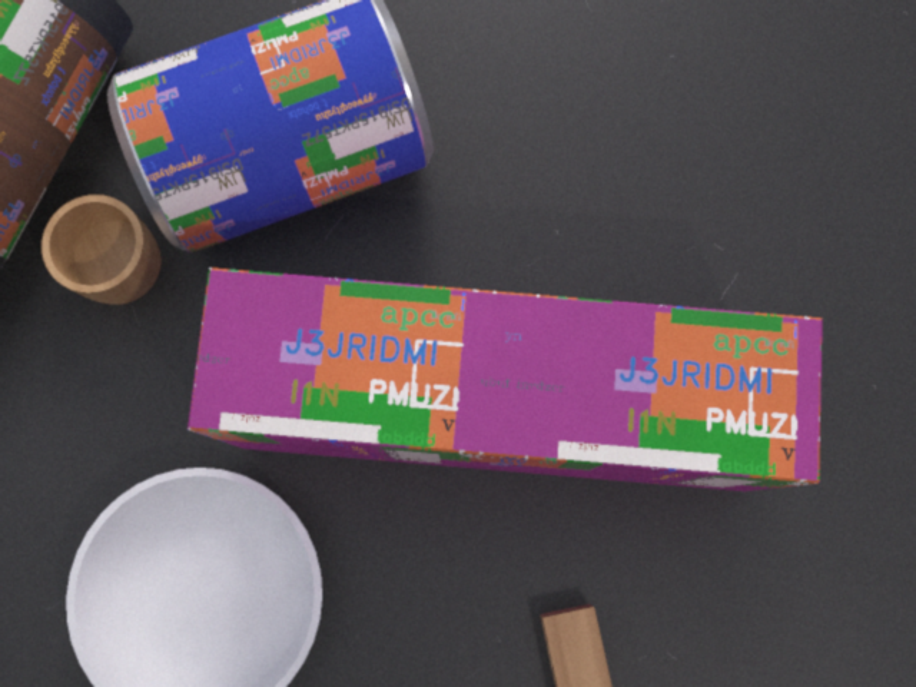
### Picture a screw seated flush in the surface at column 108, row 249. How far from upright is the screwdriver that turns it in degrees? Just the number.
0

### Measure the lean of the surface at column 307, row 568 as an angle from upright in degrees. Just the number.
37

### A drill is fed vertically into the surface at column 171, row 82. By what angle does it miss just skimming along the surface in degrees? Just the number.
70

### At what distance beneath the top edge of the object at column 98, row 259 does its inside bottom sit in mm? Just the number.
23

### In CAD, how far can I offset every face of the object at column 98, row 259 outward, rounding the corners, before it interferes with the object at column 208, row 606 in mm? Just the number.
76

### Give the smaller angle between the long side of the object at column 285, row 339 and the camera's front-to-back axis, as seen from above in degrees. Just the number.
84

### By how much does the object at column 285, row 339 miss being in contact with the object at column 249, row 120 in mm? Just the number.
27

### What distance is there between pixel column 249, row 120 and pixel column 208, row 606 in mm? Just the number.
191

